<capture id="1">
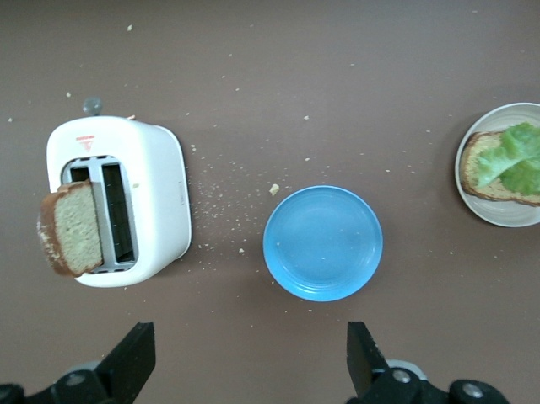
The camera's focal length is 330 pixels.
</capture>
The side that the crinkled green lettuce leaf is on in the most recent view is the right.
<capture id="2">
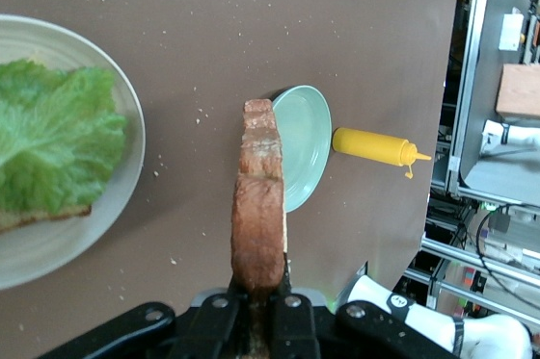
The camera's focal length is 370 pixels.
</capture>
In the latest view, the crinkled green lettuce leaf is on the left.
